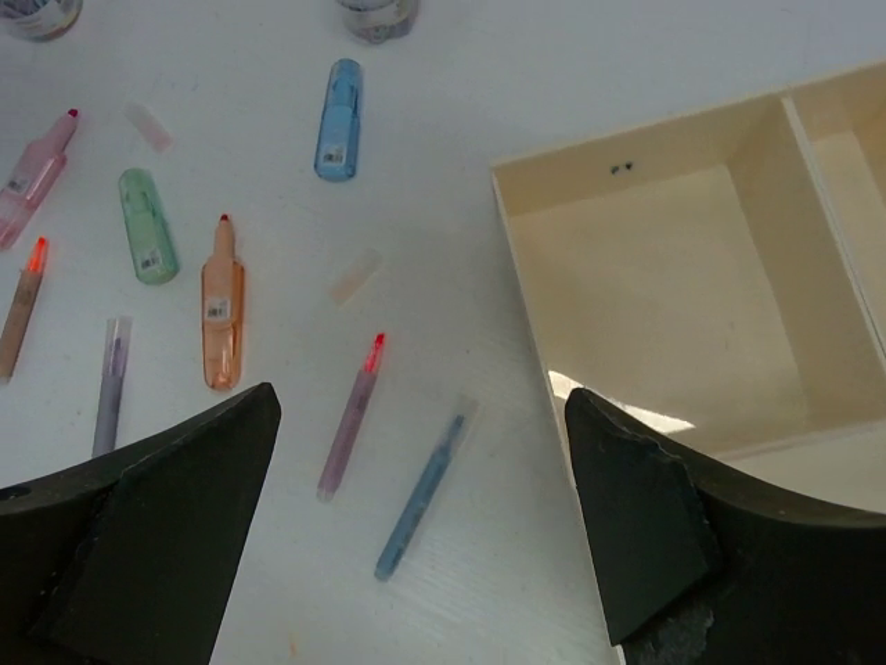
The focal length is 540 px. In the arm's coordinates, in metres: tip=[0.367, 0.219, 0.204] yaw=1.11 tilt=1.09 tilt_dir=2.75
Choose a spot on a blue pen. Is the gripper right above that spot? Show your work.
Blue pen: at (460, 423)
Spot straight below the gripper: (475, 427)
Offset right in the image ≈ -0.009 m
Offset up in the image ≈ 0.003 m
Image right, in the arm's axes = (cos(yaw), sin(yaw)) = (cos(1.11), sin(1.11)) = (0.445, 0.896)
Image up, in the arm's axes = (-sin(yaw), cos(yaw)) = (-0.896, 0.445)
Move = offset right · image right + offset up · image up = -0.009 · (0.445, 0.896) + 0.003 · (-0.896, 0.445) = (-0.007, -0.007) m
Target = tip + move = (0.367, 0.219) + (-0.007, -0.007) = (0.360, 0.212) m
Length of the move = √((-0.007)² + (-0.007)²) = 0.010 m
Lined up (within 0.02 m)? 0.010 < 0.02, so yes
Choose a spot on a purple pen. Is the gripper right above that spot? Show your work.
Purple pen: at (355, 409)
Spot straight below the gripper: (475, 427)
Offset right in the image ≈ -0.075 m
Offset up in the image ≈ 0.011 m
Image right, in the arm's axes = (cos(yaw), sin(yaw)) = (cos(1.11), sin(1.11)) = (0.445, 0.896)
Image up, in the arm's axes = (-sin(yaw), cos(yaw)) = (-0.896, 0.445)
Move = offset right · image right + offset up · image up = -0.075 · (0.445, 0.896) + 0.011 · (-0.896, 0.445) = (-0.043, -0.062) m
Target = tip + move = (0.367, 0.219) + (-0.043, -0.062) = (0.324, 0.157) m
Length of the move = √((-0.043)² + (-0.062)²) = 0.075 m
Lined up (within 0.02 m)? 0.075 ≥ 0.02, so no
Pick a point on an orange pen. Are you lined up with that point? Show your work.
Orange pen: at (32, 276)
Spot straight below the gripper: (475, 427)
Offset right in the image ≈ -0.313 m
Offset up in the image ≈ 0.104 m
Image right, in the arm's axes = (cos(yaw), sin(yaw)) = (cos(1.11), sin(1.11)) = (0.445, 0.896)
Image up, in the arm's axes = (-sin(yaw), cos(yaw)) = (-0.896, 0.445)
Move = offset right · image right + offset up · image up = -0.313 · (0.445, 0.896) + 0.104 · (-0.896, 0.445) = (-0.232, -0.234) m
Target = tip + move = (0.367, 0.219) + (-0.232, -0.234) = (0.135, -0.015) m
Length of the move = √((-0.232)² + (-0.234)²) = 0.330 m
Lined up (within 0.02 m)? 0.330 ≥ 0.02, so no
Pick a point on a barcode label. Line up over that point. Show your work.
Barcode label: at (216, 305)
Spot straight below the gripper: (475, 427)
Offset right in the image ≈ -0.168 m
Offset up in the image ≈ 0.077 m
Image right, in the arm's axes = (cos(yaw), sin(yaw)) = (cos(1.11), sin(1.11)) = (0.445, 0.896)
Image up, in the arm's axes = (-sin(yaw), cos(yaw)) = (-0.896, 0.445)
Move = offset right · image right + offset up · image up = -0.168 · (0.445, 0.896) + 0.077 · (-0.896, 0.445) = (-0.144, -0.116) m
Target = tip + move = (0.367, 0.219) + (-0.144, -0.116) = (0.223, 0.103) m
Length of the move = √((-0.144)² + (-0.116)²) = 0.185 m
Lined up already (within 0.02 m)? 0.185 ≥ 0.02, so no
